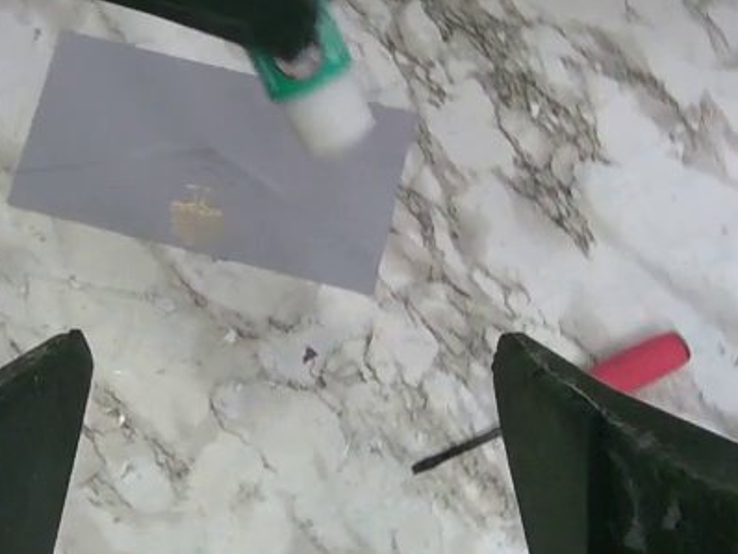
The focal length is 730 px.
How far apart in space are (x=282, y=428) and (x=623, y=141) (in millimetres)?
261

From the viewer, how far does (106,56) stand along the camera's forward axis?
425 millimetres

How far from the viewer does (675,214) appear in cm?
43.6

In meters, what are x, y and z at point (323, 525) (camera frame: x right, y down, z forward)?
(-0.026, 0.138, 0.406)

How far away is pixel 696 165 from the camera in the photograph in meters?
0.44

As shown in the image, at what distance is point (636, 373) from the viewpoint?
40.3 cm

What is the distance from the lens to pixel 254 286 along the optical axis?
41.7 cm

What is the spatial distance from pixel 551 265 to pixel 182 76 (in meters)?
0.24

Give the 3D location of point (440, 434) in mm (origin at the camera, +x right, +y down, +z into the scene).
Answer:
(39, 88, 414)

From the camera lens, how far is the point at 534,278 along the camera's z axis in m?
0.43

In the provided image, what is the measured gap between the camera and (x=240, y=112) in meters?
0.43

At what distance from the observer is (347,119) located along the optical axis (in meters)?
0.15

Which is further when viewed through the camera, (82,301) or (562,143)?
(562,143)

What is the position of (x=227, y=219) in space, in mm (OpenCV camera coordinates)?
(-83, -34, 419)

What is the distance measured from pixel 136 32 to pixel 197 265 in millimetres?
149

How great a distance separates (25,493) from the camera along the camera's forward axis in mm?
113

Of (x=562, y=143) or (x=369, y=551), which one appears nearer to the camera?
(x=369, y=551)

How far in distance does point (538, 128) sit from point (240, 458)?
0.26 metres

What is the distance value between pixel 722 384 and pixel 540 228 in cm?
13.5

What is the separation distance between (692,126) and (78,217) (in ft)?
1.21
